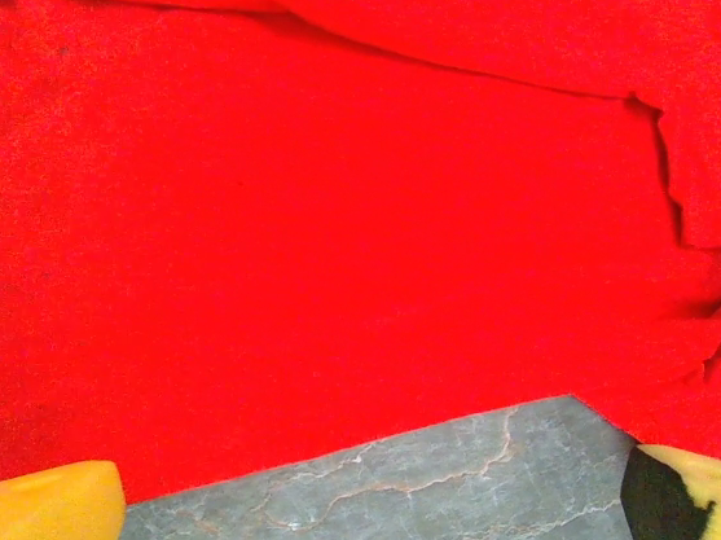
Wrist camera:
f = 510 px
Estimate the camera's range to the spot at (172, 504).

20.8cm

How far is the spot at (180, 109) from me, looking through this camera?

22.4cm

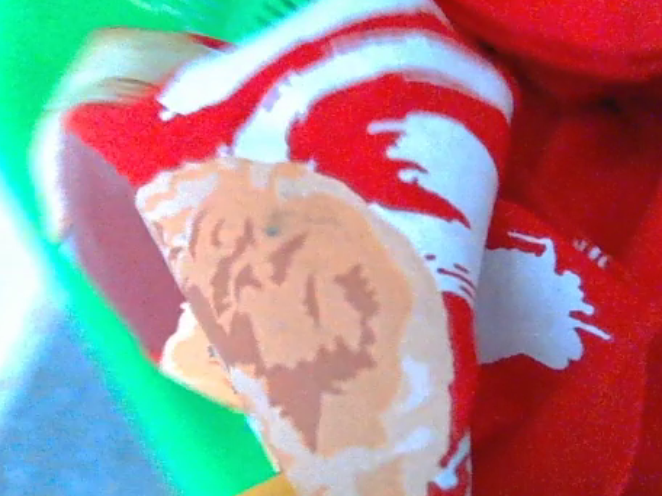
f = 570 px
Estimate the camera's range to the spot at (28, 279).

38.1cm

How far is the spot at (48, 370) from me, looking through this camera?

37.9cm

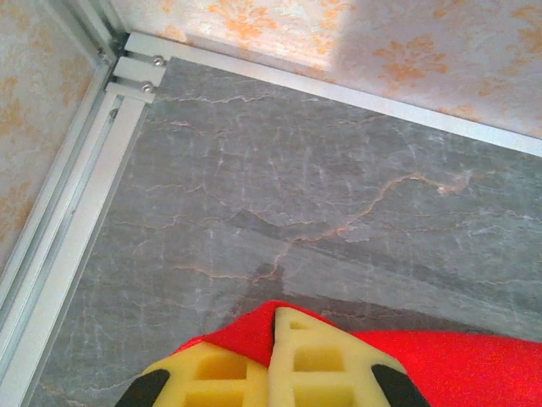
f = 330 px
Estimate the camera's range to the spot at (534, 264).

26.9cm

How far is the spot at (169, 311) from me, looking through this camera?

26.0cm

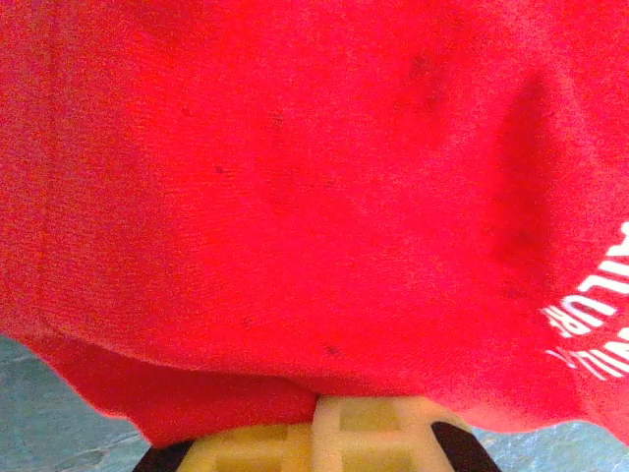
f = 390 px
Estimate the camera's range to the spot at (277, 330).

7.0cm

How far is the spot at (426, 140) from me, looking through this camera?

7.1cm

